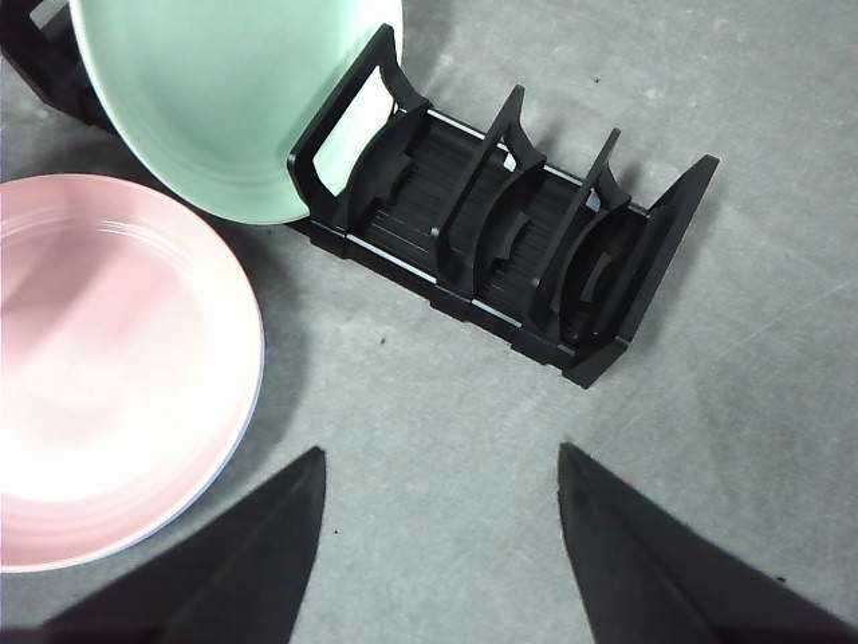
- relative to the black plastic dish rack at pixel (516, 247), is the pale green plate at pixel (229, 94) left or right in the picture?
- Left
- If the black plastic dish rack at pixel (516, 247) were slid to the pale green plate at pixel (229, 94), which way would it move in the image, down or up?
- Up
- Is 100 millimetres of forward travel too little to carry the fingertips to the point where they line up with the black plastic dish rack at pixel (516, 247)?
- Yes
